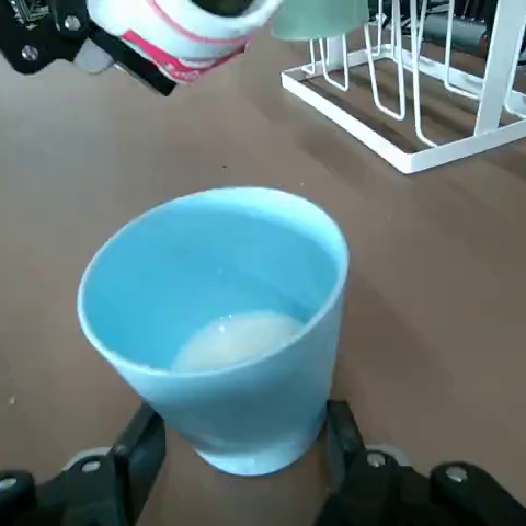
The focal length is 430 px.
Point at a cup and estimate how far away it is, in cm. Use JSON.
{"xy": [215, 328], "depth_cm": 17.3}
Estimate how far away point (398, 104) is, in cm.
37.9
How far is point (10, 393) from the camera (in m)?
0.200
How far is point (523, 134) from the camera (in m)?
0.308
